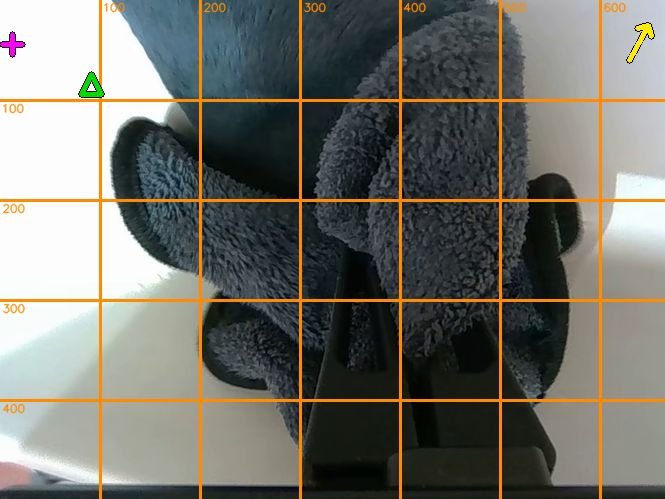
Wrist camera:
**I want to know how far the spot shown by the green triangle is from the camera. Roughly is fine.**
0.17 m

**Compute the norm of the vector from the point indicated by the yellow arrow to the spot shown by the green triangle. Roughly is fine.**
0.18 m

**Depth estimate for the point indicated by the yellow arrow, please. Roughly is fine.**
0.13 m

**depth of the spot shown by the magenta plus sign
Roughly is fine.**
0.16 m

